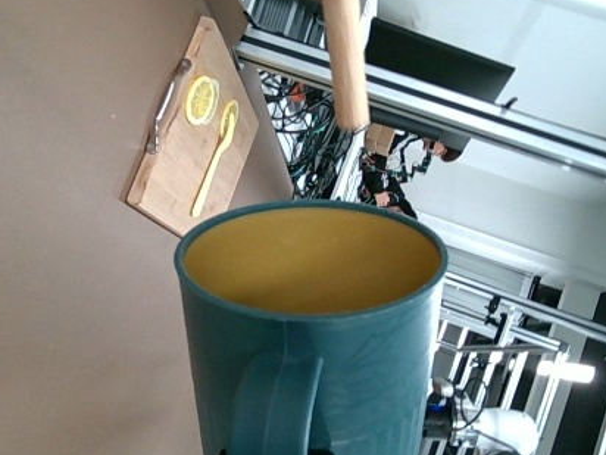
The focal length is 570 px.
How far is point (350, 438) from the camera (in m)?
0.147
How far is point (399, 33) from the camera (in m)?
1.197
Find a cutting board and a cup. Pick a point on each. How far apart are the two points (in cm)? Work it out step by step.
Cutting board: pixel (169, 175), depth ≈ 69.3 cm
Cup: pixel (311, 298), depth ≈ 19.9 cm
Gap across the image ≈ 21.0 cm
Depth gap = 69.3 - 19.9 = 49.4 cm
Total distance = √(gap across the image² + depth gap²) = √(21.0² + 49.4²) = 53.7 cm
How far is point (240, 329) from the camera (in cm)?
13.7
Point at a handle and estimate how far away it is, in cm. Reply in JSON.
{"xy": [274, 399], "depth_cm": 12.6}
